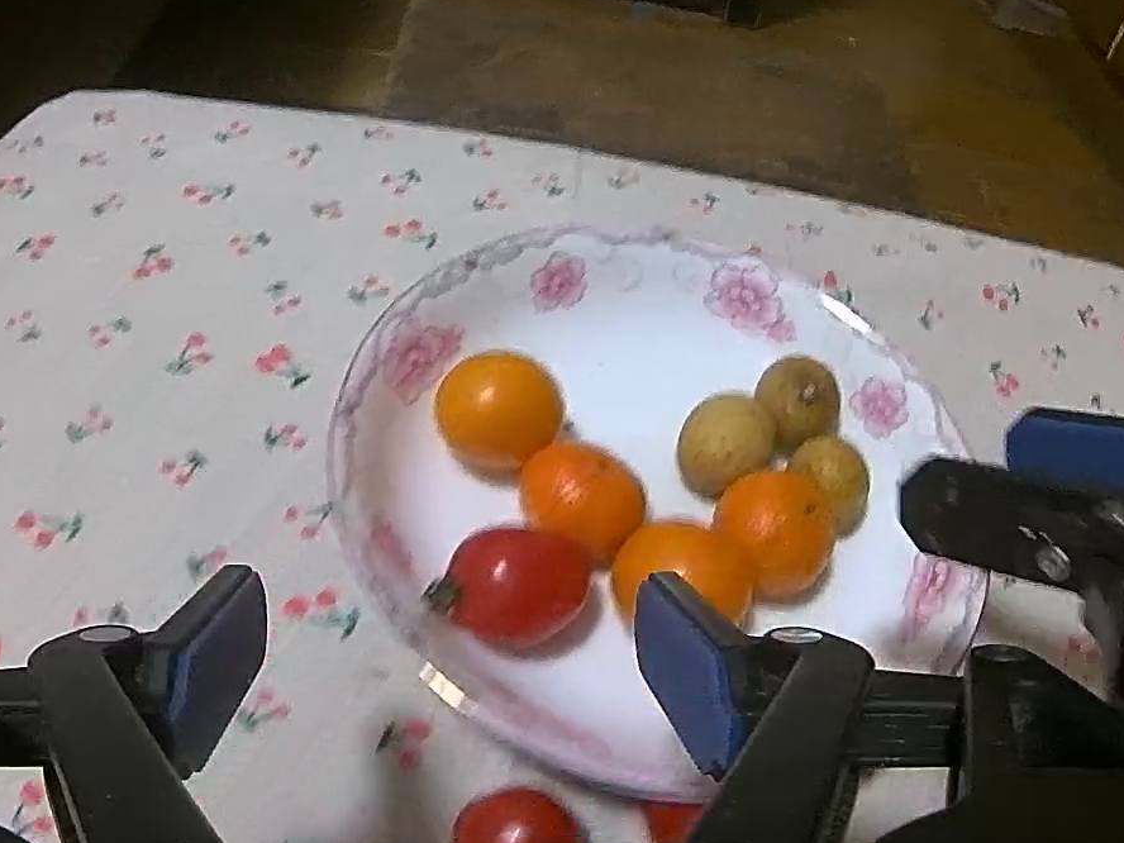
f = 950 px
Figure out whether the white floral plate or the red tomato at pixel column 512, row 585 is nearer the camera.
red tomato
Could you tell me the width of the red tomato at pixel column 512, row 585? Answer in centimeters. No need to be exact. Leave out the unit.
3
